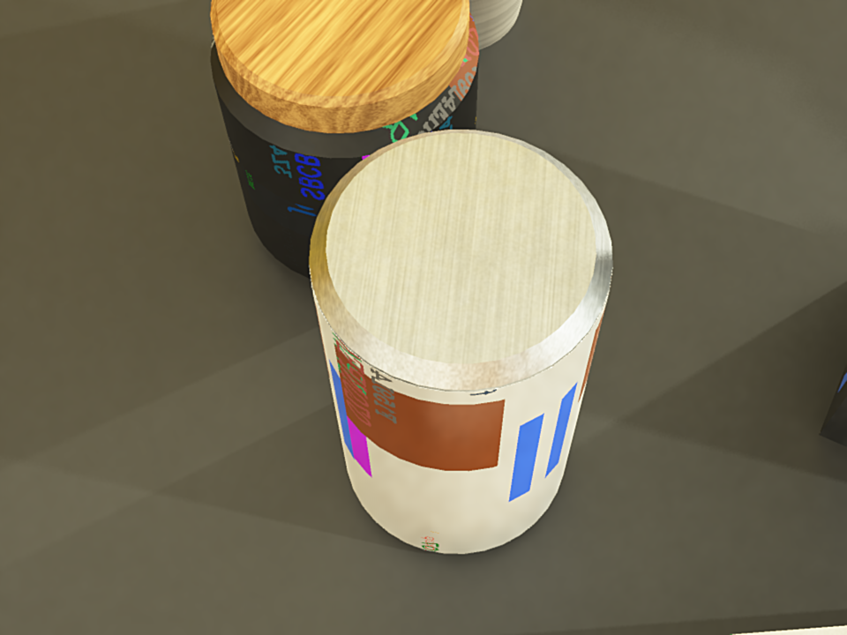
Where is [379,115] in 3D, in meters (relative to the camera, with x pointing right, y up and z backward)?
(-0.011, 0.053, -0.317)

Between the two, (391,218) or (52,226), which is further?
(52,226)

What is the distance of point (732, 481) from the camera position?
36.1 centimetres

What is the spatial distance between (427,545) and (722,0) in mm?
239

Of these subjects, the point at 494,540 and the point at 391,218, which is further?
the point at 494,540

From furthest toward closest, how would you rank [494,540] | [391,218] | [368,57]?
1. [494,540]
2. [368,57]
3. [391,218]

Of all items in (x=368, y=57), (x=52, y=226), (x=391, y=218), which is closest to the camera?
(x=391, y=218)

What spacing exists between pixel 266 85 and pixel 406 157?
6.2 cm

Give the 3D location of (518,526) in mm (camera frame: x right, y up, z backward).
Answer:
(27, -59, -340)

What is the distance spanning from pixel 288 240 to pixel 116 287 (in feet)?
0.211

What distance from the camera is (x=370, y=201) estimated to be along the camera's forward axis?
264 mm

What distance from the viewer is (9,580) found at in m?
0.350

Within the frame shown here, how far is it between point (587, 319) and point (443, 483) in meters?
0.066

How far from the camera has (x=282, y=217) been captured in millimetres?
362

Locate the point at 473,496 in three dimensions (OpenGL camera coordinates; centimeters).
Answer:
(1.3, -4.5, -30.5)

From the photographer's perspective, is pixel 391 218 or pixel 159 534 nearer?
pixel 391 218

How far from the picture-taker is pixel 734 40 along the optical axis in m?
0.441

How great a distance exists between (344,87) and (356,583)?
0.141 m

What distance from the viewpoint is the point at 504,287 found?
25.4 centimetres

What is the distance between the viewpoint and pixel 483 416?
0.260 m

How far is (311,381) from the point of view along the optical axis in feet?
1.243

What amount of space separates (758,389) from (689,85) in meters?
0.120

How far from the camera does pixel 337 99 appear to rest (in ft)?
1.018
